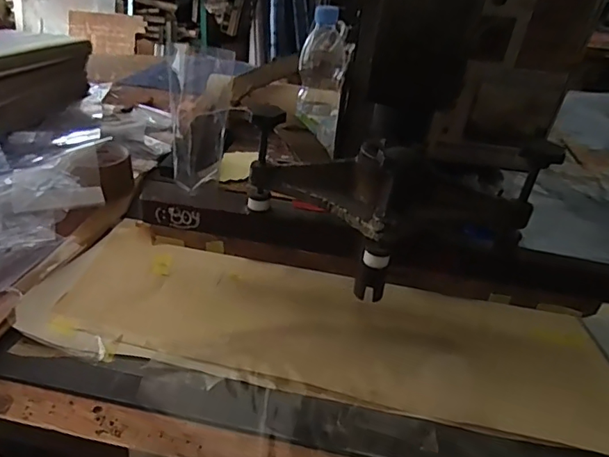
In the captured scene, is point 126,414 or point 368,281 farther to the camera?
point 368,281

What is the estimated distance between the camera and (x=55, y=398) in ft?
1.235

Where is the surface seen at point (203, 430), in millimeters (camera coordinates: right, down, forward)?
(-81, 161, 369)

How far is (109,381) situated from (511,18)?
584 mm

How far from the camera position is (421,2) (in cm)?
36.2

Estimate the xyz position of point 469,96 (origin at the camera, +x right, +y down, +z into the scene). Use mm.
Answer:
(210, -167, 664)

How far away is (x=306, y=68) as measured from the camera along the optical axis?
0.733 m

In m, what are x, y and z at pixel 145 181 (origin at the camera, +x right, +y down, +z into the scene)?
(-0.247, -0.070, 0.743)

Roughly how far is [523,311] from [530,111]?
275 mm

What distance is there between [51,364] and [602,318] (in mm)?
559

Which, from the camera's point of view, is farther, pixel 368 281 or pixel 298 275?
pixel 298 275

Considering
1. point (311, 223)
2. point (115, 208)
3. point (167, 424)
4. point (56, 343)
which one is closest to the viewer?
point (167, 424)

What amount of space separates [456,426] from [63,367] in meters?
0.337

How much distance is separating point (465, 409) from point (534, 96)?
422 mm

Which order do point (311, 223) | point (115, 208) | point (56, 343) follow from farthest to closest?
point (115, 208) → point (311, 223) → point (56, 343)

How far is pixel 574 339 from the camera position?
0.502 metres

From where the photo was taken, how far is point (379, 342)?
466 mm

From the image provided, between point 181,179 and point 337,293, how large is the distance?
0.273 metres

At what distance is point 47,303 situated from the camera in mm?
453

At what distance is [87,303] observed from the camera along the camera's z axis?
469 mm

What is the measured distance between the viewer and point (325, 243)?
50.8 cm

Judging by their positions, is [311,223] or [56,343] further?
[311,223]

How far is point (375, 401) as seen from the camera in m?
0.406
